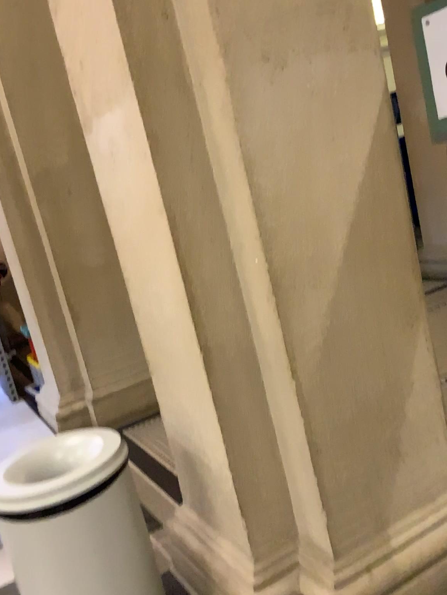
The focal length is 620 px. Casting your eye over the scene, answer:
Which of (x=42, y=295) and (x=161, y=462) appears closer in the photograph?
(x=161, y=462)

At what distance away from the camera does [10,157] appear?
4.02 m

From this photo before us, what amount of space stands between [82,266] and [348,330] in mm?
2685

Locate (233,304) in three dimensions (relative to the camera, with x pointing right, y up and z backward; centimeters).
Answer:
(3, -2, -187)

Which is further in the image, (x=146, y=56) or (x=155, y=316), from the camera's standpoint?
(x=155, y=316)

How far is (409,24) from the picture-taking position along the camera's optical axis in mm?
1879

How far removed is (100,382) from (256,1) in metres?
3.05

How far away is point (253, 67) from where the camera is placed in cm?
166

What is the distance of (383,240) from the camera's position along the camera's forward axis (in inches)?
75.1

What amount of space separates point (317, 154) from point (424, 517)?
1.22 meters

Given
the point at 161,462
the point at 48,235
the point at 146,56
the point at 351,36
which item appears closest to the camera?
the point at 146,56

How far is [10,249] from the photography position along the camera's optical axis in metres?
4.19

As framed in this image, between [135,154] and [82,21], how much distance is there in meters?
0.45

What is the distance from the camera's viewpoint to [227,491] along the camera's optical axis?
1.93 meters

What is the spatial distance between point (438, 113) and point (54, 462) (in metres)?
1.64

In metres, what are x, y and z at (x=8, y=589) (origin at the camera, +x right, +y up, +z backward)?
(-0.91, -1.23, -2.57)

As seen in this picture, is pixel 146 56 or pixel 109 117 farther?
pixel 109 117

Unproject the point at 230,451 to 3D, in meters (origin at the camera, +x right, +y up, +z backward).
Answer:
(0.02, -0.47, -1.89)

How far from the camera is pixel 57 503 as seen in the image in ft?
5.86

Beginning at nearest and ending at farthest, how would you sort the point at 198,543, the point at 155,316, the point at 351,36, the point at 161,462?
the point at 351,36 < the point at 155,316 < the point at 198,543 < the point at 161,462

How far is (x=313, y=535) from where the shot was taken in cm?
189

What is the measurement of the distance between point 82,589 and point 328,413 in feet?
2.97

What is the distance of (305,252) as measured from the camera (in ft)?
5.82
